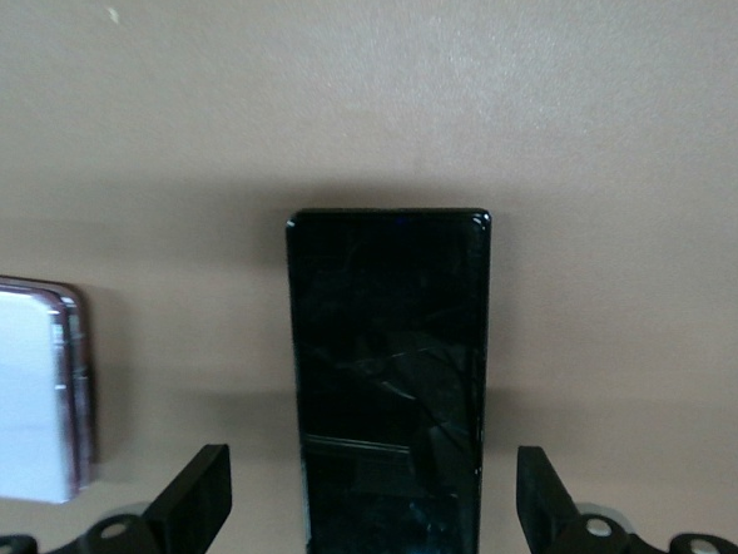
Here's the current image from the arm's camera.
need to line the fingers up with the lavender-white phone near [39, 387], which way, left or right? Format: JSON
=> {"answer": "left"}
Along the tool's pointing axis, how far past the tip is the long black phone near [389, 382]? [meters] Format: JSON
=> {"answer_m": 0.009}
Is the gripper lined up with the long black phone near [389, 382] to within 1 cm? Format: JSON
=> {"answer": false}
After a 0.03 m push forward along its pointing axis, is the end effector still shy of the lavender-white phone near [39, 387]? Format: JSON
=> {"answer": false}
